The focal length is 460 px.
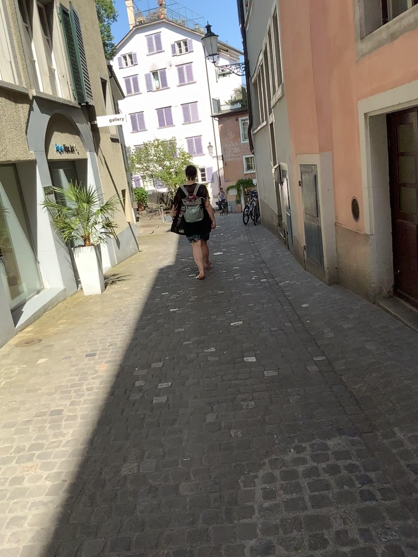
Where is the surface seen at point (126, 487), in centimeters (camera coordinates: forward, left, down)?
(219, 39, 99)

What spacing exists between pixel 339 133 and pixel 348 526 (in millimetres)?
3548

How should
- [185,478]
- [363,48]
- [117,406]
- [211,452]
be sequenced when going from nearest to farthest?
[185,478] < [211,452] < [117,406] < [363,48]

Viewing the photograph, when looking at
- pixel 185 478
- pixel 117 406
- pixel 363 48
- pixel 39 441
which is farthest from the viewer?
pixel 363 48

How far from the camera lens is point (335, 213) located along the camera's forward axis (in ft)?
15.9

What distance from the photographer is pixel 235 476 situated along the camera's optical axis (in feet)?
7.17

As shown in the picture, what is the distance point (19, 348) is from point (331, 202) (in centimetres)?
349

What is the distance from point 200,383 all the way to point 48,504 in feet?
4.35

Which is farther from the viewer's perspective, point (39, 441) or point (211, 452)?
point (39, 441)

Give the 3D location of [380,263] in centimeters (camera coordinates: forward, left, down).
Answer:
(417, -154, -12)

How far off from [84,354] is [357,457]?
2.57m

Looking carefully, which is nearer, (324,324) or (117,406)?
(117,406)

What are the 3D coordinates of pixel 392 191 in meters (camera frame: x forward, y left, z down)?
(3.98, -1.56, -0.73)

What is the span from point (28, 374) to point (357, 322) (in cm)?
278

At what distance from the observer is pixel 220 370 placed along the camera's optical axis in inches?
135

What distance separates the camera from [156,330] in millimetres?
4477

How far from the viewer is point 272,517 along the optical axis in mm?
1899

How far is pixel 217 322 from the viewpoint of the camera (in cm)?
453

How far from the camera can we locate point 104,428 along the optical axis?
275 centimetres

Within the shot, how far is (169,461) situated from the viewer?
2.36 meters

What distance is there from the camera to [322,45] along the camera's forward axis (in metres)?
4.63

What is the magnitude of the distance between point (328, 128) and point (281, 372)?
2.64 metres

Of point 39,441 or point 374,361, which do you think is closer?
point 39,441
